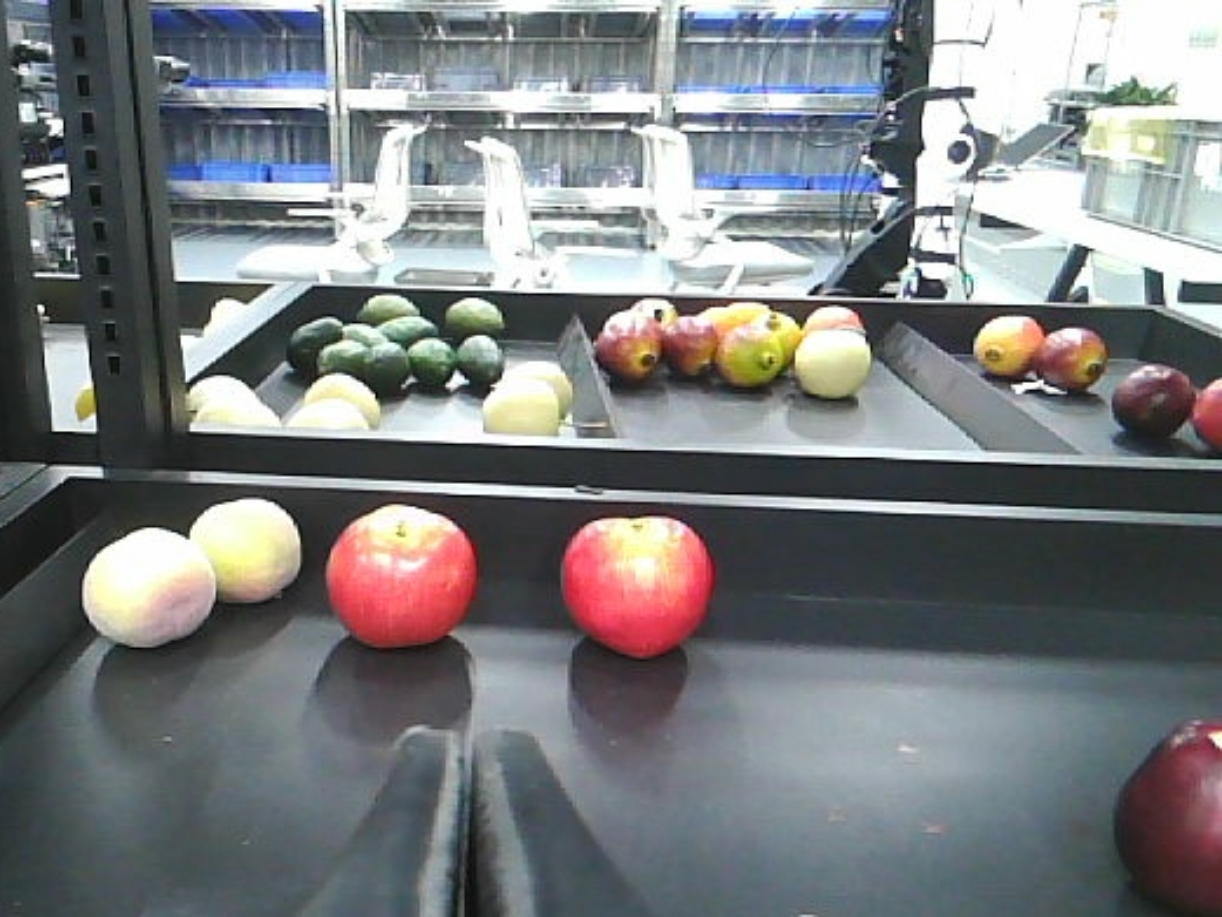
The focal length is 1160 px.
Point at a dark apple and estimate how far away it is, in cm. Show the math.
Location: (1173, 814)
Opposite edges: (1168, 737), (1168, 908)
Size in the image = 908 - 737 = 171 px
Real size ≈ 7.5 cm
Distance from the camera = focal length × real size / size in the image = 1160 × 7.5 / 171 = 50.9 cm
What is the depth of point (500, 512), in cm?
84.5
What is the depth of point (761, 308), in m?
1.484
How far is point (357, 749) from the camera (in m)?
0.654
